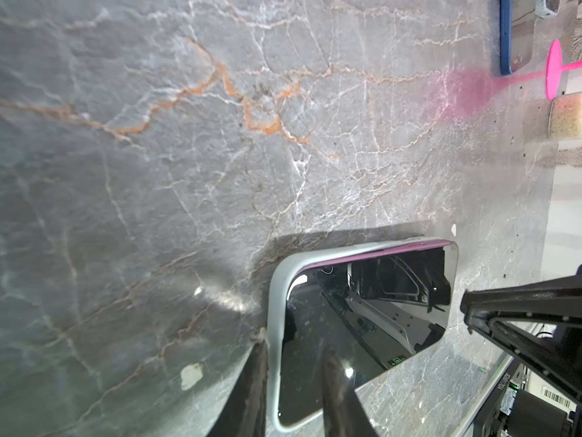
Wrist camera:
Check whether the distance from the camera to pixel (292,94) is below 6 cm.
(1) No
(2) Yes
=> (1)
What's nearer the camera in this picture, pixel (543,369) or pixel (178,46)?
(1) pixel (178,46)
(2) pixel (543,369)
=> (1)
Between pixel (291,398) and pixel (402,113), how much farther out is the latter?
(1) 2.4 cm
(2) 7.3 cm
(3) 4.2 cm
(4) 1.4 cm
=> (3)
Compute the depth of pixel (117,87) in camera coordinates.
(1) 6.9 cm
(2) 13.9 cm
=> (1)
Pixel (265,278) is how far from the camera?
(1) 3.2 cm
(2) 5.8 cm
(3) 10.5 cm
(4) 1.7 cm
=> (3)
